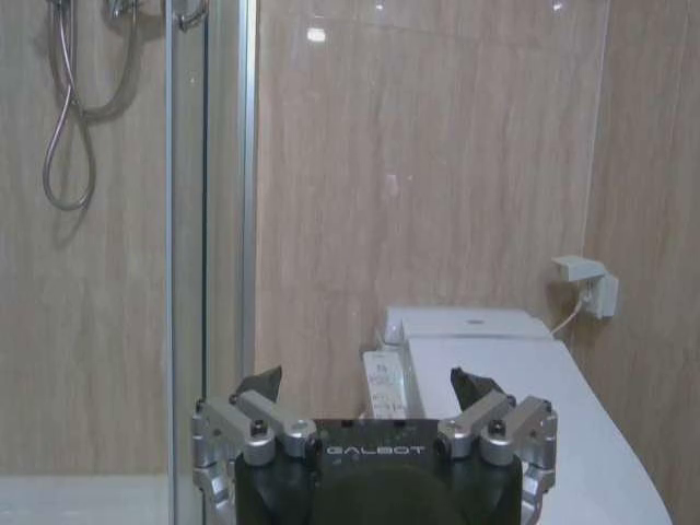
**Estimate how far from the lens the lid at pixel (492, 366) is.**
Depth: 76.4 centimeters.

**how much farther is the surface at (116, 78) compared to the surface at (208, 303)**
Around 26.8 centimeters, I think.

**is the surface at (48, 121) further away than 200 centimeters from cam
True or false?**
false

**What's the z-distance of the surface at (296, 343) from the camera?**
Estimated at 107.5 centimeters.

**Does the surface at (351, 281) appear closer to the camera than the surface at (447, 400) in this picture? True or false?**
false

